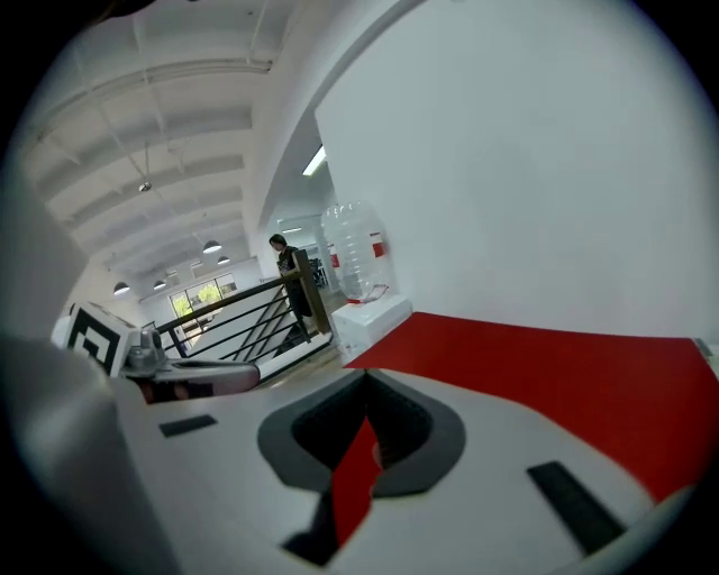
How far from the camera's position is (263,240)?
4.12 m

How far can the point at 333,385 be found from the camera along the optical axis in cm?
8.2

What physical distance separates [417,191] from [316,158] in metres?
3.13

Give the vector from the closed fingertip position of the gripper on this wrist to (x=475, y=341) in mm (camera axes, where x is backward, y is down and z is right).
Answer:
(-380, 131, 379)

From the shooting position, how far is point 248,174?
2673 millimetres

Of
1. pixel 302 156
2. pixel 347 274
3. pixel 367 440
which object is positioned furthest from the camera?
pixel 302 156

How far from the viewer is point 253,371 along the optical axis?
14.8 centimetres

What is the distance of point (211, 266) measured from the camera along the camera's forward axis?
441.9cm

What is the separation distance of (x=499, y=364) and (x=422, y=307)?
43.6 centimetres

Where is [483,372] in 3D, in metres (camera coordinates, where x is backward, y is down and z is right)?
(-0.370, 0.231, 0.322)

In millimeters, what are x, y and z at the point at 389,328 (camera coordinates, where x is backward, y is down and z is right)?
(-720, 184, 114)

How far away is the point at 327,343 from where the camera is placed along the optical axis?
2199 millimetres

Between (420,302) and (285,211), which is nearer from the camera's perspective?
(420,302)

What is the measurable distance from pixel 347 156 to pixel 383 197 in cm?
34.2

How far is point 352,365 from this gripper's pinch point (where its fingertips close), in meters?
0.51

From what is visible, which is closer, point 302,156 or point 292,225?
point 302,156

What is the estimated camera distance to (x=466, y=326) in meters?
0.58

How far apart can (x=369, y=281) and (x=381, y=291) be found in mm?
113

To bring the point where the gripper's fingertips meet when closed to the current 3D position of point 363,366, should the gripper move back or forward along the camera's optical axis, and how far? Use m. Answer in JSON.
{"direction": "forward", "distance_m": 0.437}

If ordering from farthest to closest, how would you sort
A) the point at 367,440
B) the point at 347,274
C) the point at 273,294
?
1. the point at 273,294
2. the point at 347,274
3. the point at 367,440

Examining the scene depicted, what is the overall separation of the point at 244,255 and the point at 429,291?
619.2 centimetres

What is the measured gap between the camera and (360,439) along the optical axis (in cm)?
29.8

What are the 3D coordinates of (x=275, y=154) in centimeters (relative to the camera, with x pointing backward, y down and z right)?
(-140.1, -138.3, -91.4)

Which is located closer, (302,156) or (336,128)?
(336,128)

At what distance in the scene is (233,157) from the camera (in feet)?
9.21

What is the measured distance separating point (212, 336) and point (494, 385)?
3.41m

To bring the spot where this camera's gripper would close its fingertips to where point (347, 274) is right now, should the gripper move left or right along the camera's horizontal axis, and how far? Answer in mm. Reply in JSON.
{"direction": "left", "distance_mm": 58}
